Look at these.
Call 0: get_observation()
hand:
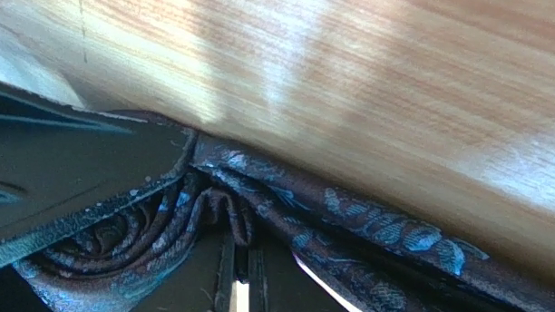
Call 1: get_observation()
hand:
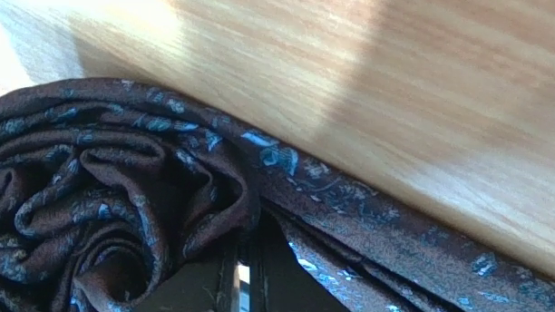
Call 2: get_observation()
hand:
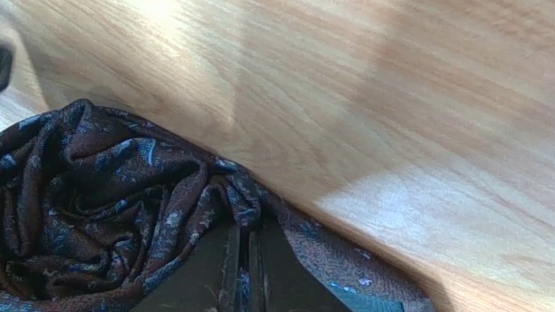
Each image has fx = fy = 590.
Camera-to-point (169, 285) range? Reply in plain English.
94 mm from the camera.
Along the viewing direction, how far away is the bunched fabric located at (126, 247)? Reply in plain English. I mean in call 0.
About 128 mm.
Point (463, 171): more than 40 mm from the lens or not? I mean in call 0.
yep
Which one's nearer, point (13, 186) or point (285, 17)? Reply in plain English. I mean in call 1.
I'd say point (285, 17).
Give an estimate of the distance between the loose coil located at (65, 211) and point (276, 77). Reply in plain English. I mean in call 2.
Roughly 71 mm.
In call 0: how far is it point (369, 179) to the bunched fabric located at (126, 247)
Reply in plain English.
Somewhere around 56 mm.
